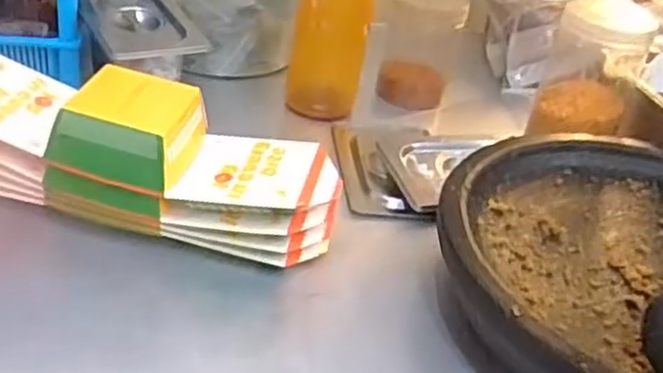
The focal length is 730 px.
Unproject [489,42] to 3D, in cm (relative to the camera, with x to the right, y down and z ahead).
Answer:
(21.5, -20.0, 103.8)

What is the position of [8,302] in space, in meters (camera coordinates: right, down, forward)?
(-0.246, 0.088, 0.536)

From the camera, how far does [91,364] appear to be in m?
0.50

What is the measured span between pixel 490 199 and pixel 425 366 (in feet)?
0.57

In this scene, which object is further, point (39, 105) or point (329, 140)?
point (329, 140)

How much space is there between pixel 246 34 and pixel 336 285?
385 millimetres

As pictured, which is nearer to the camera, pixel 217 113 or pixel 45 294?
pixel 45 294

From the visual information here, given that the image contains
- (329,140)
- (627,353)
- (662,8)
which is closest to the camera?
(627,353)

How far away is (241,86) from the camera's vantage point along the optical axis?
89.5cm

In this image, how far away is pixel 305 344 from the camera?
54.2 centimetres

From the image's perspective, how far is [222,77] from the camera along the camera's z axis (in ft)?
2.96

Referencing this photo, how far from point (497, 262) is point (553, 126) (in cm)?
26.8

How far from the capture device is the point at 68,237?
1.951 ft

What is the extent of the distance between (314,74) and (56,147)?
0.34 m

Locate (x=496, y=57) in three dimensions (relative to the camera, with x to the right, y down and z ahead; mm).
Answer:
(220, -177, 1020)

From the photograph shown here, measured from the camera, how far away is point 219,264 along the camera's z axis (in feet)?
1.96

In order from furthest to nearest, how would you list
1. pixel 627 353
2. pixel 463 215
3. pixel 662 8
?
pixel 662 8 → pixel 463 215 → pixel 627 353

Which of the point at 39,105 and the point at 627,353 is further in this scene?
the point at 39,105

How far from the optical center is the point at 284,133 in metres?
0.82

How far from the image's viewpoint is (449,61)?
38.89 inches

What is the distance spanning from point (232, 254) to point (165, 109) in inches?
5.18

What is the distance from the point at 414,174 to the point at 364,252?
5.01 inches

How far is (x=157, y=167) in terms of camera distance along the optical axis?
56.5 centimetres
